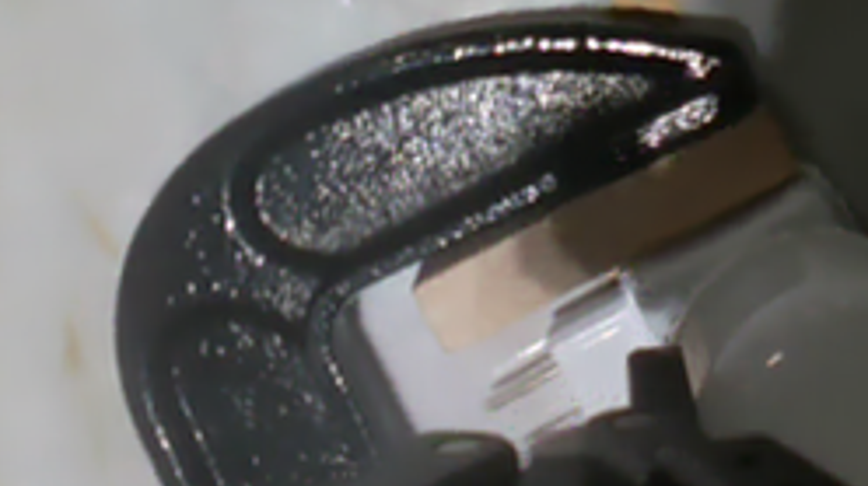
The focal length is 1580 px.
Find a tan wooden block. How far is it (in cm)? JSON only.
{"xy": [589, 222], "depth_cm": 30.1}
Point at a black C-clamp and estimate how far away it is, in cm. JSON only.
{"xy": [379, 222], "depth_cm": 30.9}
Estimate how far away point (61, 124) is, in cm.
32.3
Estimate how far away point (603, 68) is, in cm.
30.6
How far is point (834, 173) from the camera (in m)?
0.32
